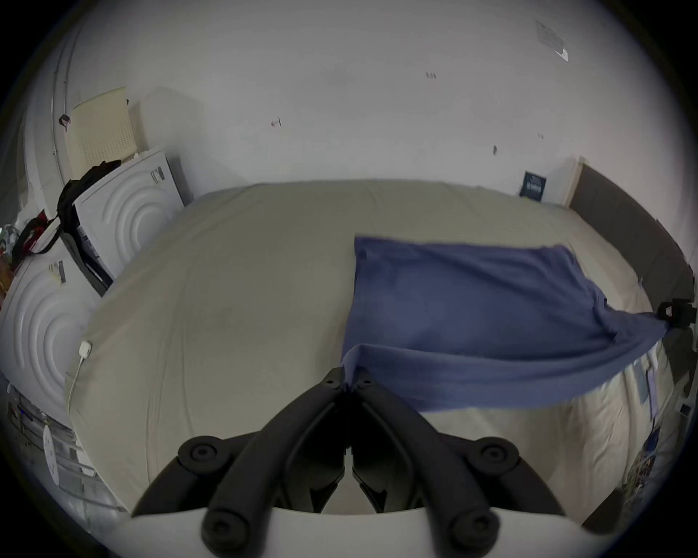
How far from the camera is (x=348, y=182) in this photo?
695mm

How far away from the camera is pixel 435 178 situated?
0.831 m

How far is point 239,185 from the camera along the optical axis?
2.955 ft

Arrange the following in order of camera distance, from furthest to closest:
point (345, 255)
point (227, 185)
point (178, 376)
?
1. point (227, 185)
2. point (345, 255)
3. point (178, 376)

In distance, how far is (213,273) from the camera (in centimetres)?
36.7

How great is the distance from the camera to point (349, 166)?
834mm

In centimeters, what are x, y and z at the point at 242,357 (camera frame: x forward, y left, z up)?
(24.4, 14.4, -10.5)

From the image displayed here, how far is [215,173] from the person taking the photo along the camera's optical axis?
0.848m

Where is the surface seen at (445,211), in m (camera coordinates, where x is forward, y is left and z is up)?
(0.506, -0.264, 0.187)

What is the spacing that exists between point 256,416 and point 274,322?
0.445 feet

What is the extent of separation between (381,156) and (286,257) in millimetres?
685

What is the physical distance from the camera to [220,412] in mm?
188

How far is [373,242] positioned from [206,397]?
1.199 ft

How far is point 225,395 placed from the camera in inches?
8.04

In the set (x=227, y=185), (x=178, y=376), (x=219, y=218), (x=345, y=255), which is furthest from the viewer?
(x=227, y=185)

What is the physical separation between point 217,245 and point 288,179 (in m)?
0.594

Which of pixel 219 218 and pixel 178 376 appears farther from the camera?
pixel 219 218

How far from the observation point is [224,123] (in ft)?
2.188

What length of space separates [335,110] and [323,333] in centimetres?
85.7

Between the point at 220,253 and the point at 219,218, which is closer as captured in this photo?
the point at 220,253

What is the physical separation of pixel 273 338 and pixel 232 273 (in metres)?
0.184

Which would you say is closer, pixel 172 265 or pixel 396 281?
pixel 396 281

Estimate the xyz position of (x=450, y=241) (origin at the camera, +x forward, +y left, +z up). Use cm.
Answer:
(40.6, -21.9, 8.4)
